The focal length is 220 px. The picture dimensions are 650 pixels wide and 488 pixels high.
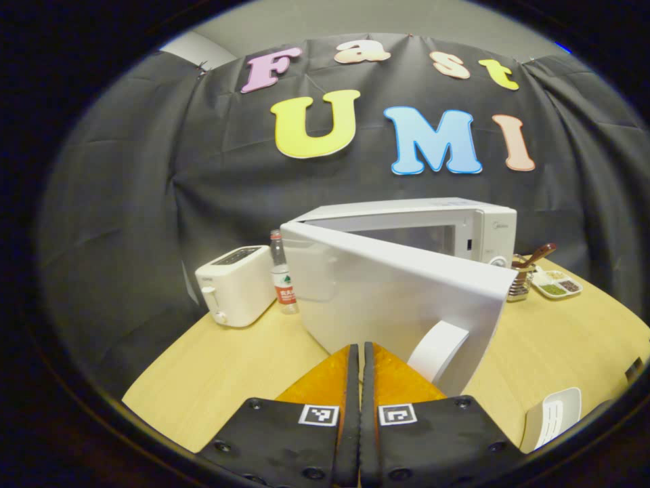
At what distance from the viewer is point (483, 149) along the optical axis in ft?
2.008

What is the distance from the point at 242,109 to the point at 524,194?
1.291 meters

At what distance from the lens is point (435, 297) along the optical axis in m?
0.118

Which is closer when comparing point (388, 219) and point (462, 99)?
point (388, 219)

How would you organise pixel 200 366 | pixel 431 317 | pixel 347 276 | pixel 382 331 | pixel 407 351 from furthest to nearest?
pixel 200 366
pixel 347 276
pixel 382 331
pixel 407 351
pixel 431 317

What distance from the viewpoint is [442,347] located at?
9.9cm

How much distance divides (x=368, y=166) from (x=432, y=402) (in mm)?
766

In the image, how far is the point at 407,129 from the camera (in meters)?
0.654

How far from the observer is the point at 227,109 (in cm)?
74.0

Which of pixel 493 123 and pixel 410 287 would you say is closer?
pixel 410 287

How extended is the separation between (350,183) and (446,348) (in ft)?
2.324

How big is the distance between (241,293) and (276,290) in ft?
0.326

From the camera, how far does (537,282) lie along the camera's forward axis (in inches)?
15.72

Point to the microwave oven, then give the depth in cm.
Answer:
(463, 226), 33.2 cm

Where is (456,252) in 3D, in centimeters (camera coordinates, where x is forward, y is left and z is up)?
(34.9, -24.2, -1.7)

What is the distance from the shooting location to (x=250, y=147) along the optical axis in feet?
2.458

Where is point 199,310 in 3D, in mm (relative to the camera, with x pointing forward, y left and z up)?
(912, 647, -365)

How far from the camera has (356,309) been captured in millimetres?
207
